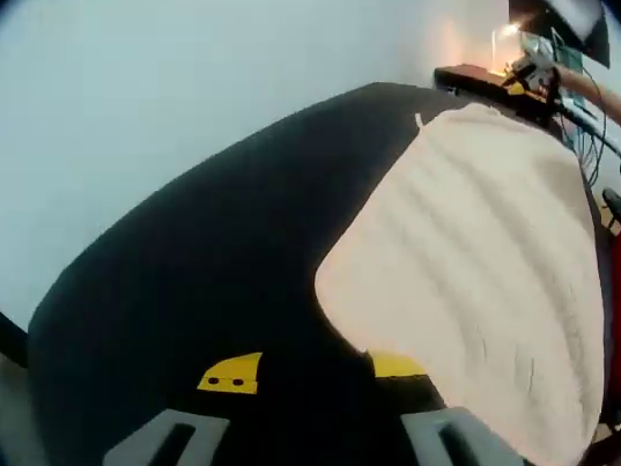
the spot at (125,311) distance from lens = 196 millimeters
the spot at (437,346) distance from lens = 139 millimeters
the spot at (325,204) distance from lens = 265 millimeters
